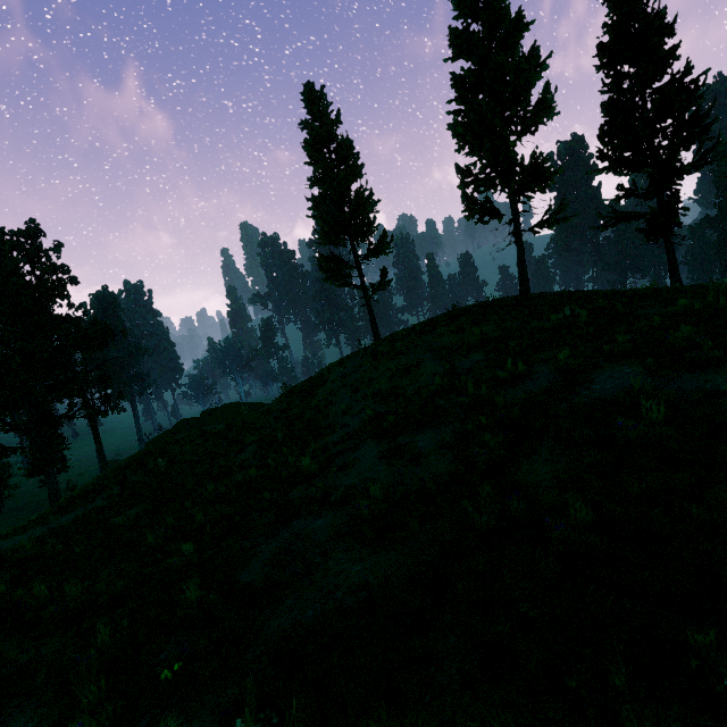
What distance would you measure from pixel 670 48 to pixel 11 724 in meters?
28.1

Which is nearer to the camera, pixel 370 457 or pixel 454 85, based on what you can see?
pixel 370 457

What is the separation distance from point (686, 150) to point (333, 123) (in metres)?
18.4

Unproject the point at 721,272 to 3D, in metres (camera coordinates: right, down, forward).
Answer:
(73.27, -18.69, 74.31)

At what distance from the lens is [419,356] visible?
15.0m

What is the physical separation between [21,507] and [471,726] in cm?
7149

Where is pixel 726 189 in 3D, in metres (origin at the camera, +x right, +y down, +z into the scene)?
(74.26, -35.68, 74.38)

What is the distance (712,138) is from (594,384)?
2038 cm

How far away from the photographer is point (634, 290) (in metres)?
15.1

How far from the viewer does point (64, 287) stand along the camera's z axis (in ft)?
124

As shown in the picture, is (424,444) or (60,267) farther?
(60,267)

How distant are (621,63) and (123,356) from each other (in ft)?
291

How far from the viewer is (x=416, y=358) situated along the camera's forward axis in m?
15.0

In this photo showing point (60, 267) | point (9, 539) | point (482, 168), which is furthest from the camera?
point (60, 267)

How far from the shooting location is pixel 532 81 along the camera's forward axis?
49.0ft

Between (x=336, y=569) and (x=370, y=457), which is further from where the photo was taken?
(x=370, y=457)

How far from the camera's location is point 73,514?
13758 mm

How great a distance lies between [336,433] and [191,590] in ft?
26.8

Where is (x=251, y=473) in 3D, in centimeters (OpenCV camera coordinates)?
(-368, 360, 1195)

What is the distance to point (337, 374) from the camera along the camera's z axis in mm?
19609

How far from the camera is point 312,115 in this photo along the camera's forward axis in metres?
23.2

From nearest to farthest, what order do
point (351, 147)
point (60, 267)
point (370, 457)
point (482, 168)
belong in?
1. point (370, 457)
2. point (482, 168)
3. point (351, 147)
4. point (60, 267)

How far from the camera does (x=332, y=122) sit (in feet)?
72.7
